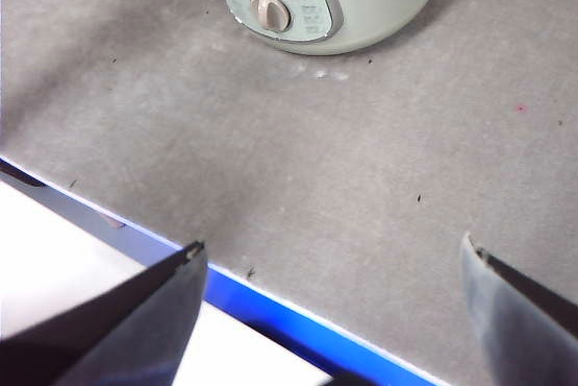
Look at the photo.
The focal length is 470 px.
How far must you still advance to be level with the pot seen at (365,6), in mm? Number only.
334
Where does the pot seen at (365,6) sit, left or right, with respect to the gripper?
right
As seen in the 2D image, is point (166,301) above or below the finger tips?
below
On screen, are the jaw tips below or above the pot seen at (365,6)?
below
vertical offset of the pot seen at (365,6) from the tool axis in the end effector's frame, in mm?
up: 49
